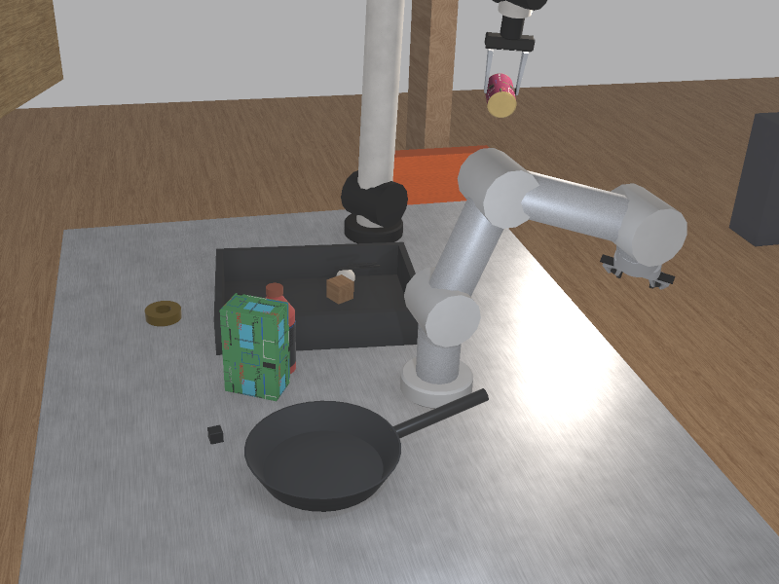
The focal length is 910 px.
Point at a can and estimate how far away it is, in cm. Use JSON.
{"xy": [500, 95], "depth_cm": 230.2}
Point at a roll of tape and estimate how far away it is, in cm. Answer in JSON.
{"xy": [163, 313], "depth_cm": 178.7}
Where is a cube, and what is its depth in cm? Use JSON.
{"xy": [340, 289], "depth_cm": 186.2}
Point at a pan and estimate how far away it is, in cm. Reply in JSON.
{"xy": [333, 451], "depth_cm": 145.4}
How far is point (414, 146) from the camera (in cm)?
418.6
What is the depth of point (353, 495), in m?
1.308
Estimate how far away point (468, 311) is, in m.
1.501
